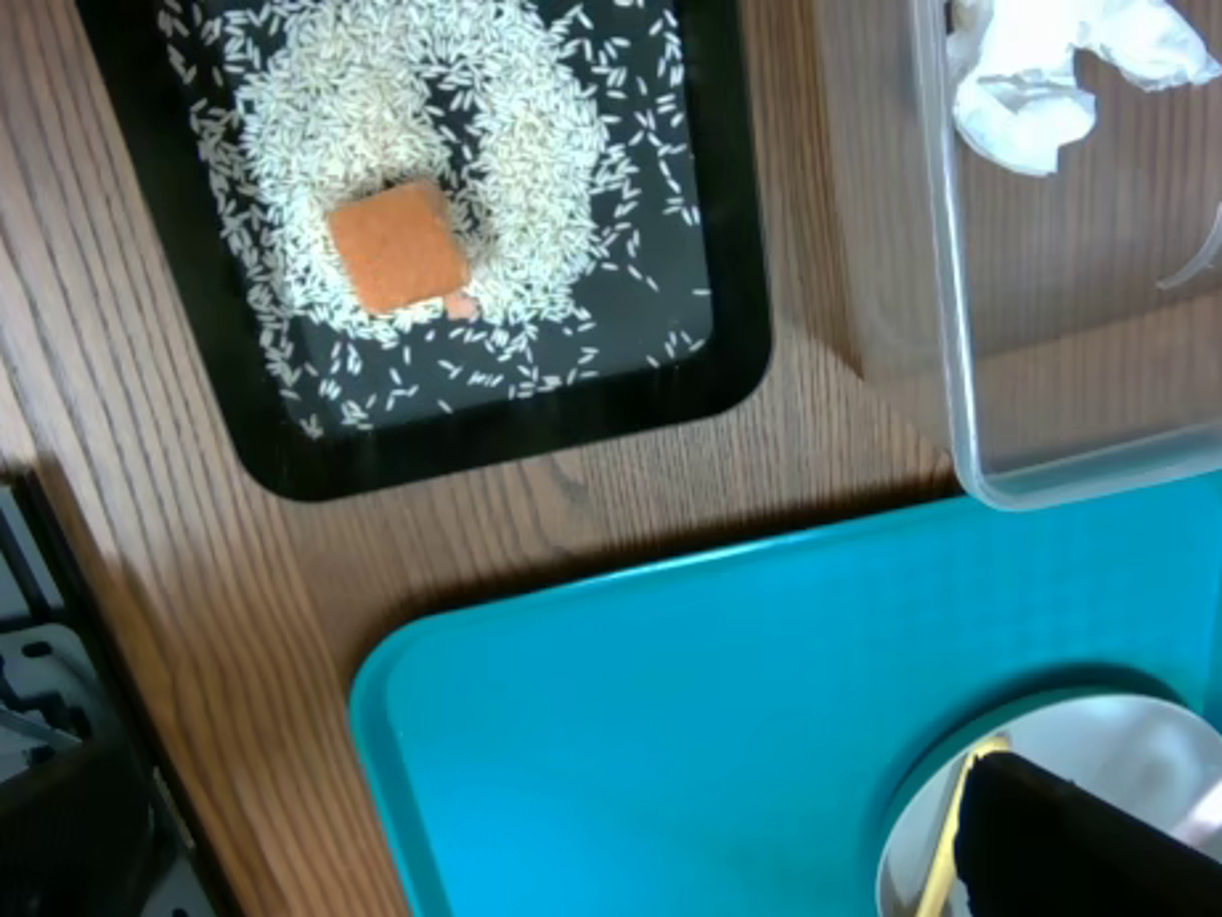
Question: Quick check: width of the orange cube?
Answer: 3.6 centimeters

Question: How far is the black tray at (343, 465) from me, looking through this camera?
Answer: 32.5 centimeters

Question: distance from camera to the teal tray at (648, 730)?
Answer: 39.3 centimeters

